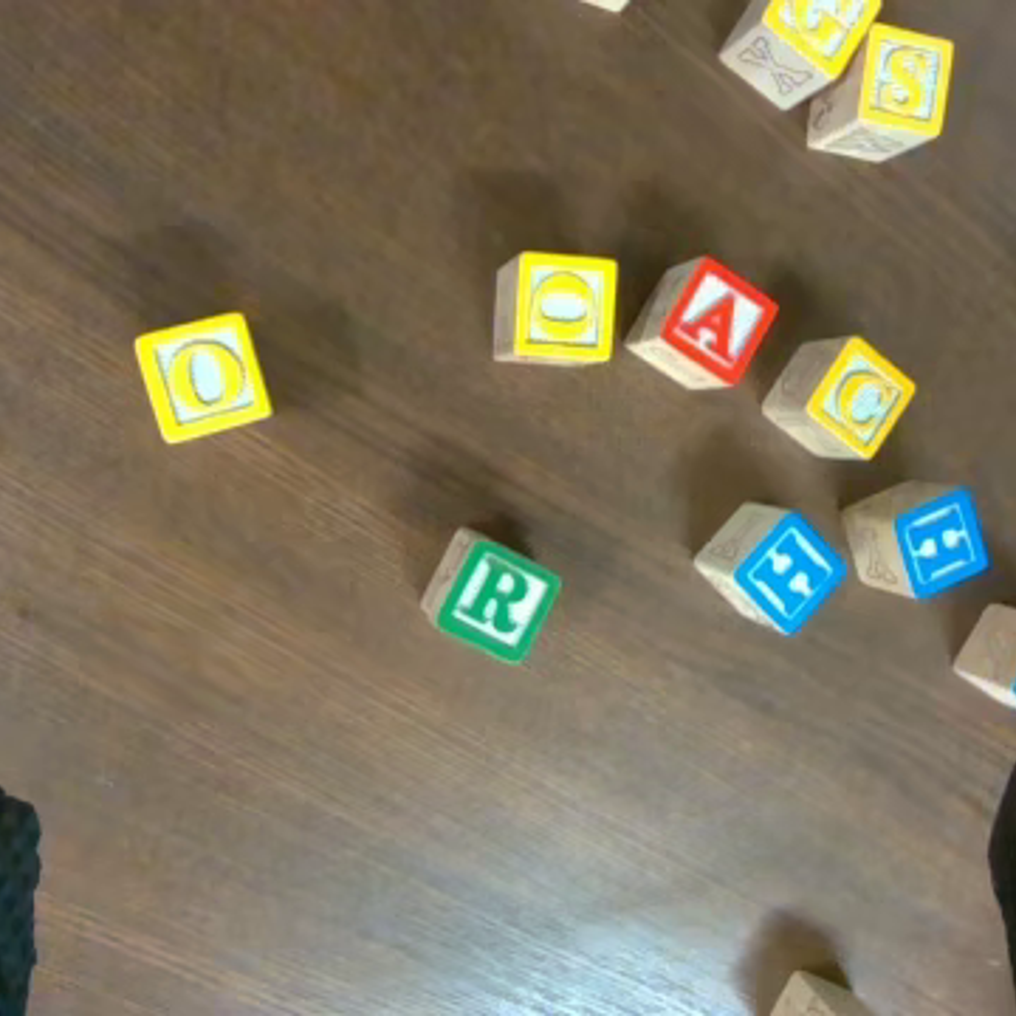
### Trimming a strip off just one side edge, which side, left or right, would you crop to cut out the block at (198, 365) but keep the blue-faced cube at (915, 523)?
left

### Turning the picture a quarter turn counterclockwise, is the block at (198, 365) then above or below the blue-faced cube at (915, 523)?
below

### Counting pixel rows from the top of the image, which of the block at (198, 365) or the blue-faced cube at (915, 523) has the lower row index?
the block

